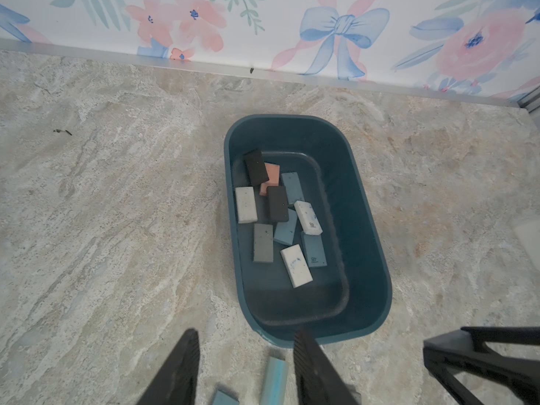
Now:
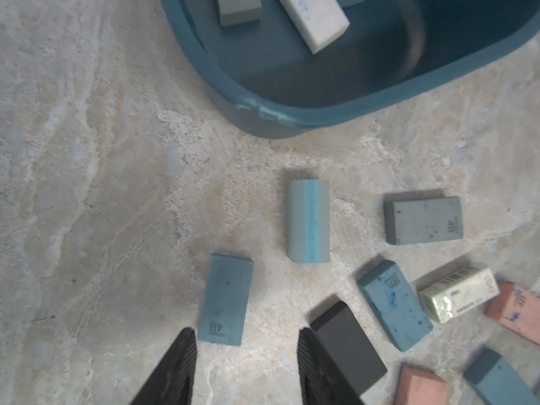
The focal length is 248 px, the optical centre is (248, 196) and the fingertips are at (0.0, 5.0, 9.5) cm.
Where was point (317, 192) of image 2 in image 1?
[282, 368]
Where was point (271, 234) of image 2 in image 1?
[252, 386]
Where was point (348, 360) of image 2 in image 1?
out of view
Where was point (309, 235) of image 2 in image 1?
[273, 394]
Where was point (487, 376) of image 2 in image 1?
out of view
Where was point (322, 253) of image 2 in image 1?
out of view
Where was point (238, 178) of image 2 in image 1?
[242, 345]
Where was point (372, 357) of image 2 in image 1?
out of view
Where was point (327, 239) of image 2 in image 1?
[282, 399]
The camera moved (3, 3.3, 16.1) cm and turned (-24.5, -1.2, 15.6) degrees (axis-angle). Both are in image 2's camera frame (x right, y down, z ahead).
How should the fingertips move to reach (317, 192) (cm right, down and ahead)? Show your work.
Match in image 1: (282, 368)
Lens distortion: small, but non-square pixels can throw off triangulation
Estimated depth ≈ 13.6 cm
Right of the camera = (x − centre x) × depth ÷ focal length = (317 − 248) × 13.6 ÷ 248 = 3.8 cm
Down from the camera = (y − centre y) × depth ÷ focal length = (192 − 196) × 13.6 ÷ 248 = -0.2 cm
Offset = (right, down, depth) − fingertips = (3.8, -0.2, 13.6) − (0.0, 5.0, 9.5) = (3.8, -5.2, 4.1) cm
Between the fingers? no
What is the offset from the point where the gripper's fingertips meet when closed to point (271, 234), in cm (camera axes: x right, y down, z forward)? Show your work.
Match in image 1: (252, 386)
Lens distortion: small, but non-square pixels can throw off triangulation
Estimated depth ≈ 14.9 cm
Right of the camera ≈ 1.4 cm
Down from the camera ≈ 2.1 cm
Offset = (right, down, depth) − fingertips = (1.4, 2.1, 14.9) − (0.0, 5.0, 9.5) = (1.4, -2.9, 5.4) cm
Between the fingers? no
